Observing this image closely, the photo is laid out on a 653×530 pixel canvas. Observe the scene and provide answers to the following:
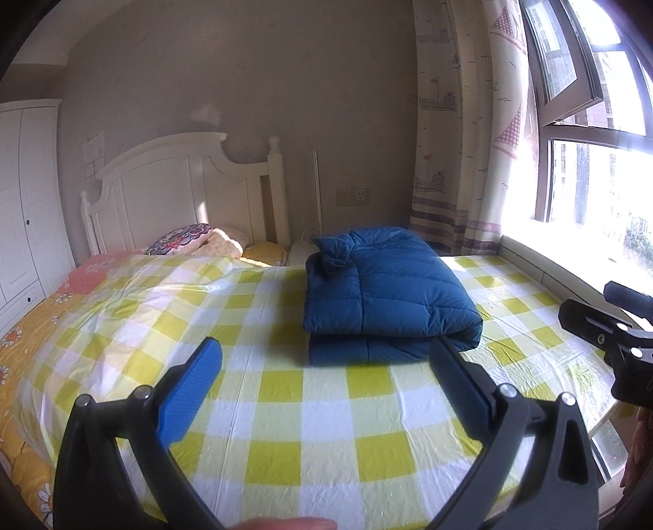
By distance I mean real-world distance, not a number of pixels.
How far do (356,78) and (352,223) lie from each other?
0.798 meters

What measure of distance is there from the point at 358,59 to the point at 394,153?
1.859ft

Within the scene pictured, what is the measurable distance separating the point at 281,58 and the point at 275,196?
30.50 inches

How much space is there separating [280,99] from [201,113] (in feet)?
1.470

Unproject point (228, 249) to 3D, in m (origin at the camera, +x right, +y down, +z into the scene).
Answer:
(-0.437, -0.085, 1.073)

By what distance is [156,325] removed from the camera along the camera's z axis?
14.90 inches

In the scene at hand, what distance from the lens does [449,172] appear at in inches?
35.40

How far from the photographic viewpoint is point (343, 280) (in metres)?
0.361

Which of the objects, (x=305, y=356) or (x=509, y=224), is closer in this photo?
(x=305, y=356)

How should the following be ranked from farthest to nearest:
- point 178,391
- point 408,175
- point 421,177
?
point 408,175 → point 421,177 → point 178,391

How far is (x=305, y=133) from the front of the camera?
114.5 centimetres

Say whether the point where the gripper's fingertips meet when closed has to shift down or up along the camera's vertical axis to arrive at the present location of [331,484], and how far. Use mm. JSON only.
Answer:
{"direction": "down", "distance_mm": 178}

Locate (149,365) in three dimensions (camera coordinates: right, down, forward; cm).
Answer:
(-28.1, 15.5, 31.0)

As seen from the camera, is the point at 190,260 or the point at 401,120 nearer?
the point at 190,260

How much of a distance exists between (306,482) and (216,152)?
1.357 meters

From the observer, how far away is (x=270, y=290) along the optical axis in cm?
55.1

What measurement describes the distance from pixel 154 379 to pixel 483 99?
993 mm

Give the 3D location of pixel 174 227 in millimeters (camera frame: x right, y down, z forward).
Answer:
(-879, -238, 1267)

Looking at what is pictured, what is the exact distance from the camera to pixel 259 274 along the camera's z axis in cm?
63.2

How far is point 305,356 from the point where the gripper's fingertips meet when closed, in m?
0.253

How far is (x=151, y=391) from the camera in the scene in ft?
0.213

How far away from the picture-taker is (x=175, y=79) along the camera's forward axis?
95.5 centimetres

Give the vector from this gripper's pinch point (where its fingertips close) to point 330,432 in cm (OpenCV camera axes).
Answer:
(0.5, 15.0, 11.1)

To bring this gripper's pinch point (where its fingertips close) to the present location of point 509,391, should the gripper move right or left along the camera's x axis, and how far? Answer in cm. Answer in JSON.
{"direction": "right", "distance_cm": 6.1}

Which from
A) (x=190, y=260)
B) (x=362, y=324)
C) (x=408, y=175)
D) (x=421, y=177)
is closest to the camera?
(x=362, y=324)

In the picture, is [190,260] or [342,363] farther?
[190,260]

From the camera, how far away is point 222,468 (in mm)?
192
